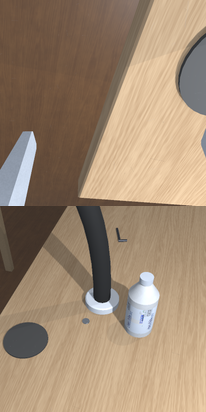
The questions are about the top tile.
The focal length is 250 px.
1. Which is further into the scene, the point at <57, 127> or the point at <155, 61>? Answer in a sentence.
Out of the point at <57, 127> and the point at <155, 61>, the one further from the camera is the point at <57, 127>.
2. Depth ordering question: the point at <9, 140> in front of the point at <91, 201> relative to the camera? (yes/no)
Yes.
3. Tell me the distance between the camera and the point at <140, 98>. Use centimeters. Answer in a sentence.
The camera is separated from the point at <140, 98> by 22.5 cm.
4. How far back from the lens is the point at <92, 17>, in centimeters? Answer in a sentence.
Measured from the camera, the point at <92, 17> is 108.3 cm away.
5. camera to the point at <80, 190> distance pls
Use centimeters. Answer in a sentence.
The depth of the point at <80, 190> is 32.8 cm.
